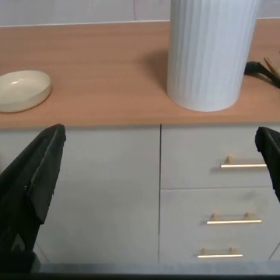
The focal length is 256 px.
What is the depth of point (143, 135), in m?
0.491
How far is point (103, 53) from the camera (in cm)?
63.2
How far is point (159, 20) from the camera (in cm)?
84.1
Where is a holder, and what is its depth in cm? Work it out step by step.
Position in the image: (211, 50)
Edges: (169, 53), (247, 57)
Size in pixels = √((247 - 169)² + (57 - 53)²) = 78 px
Actual size ≈ 12.6 cm
Distance from the camera = focal length × actual size / size in pixels = 256 × 12.6 / 78 = 41.4 cm
